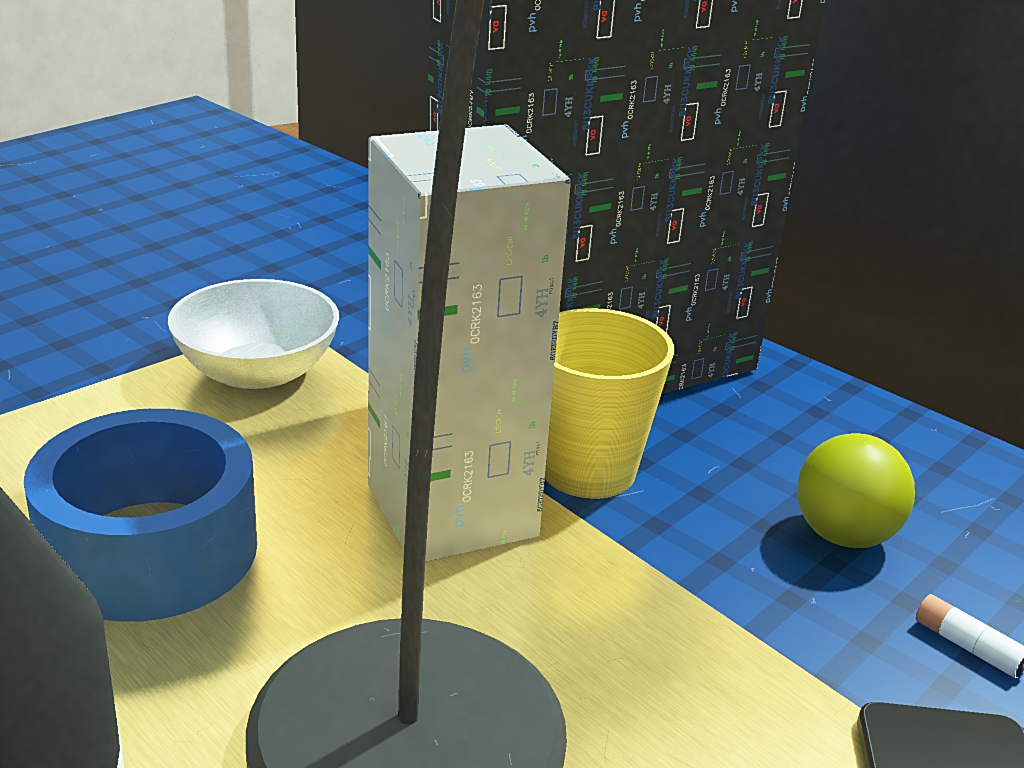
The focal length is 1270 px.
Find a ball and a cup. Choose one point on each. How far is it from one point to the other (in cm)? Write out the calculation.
Ball: at (856, 490), depth: about 60.7 cm
Cup: at (603, 407), depth: about 62.5 cm
Difference across the image: about 12.5 cm
Depth difference = 62.5 - 60.7 = 1.8 cm
Total distance = sqrt(difference across the image^2 + depth difference^2) = sqrt(12.5^2 + 1.8^2) = 12.6 cm
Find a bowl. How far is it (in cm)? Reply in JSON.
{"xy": [254, 331], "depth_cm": 77.2}
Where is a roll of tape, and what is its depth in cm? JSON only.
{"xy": [145, 472], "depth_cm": 62.5}
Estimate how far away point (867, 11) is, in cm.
83.5
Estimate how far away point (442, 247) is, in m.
0.395
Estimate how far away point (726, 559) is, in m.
0.627
